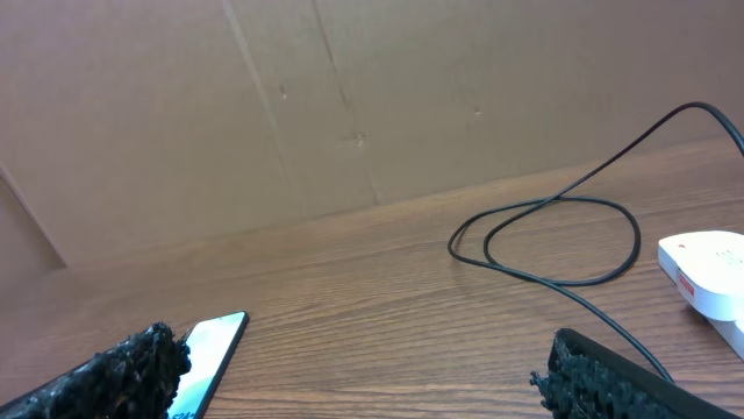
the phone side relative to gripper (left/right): left
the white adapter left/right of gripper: right
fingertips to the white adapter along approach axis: 17.4 cm
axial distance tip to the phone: 26.9 cm
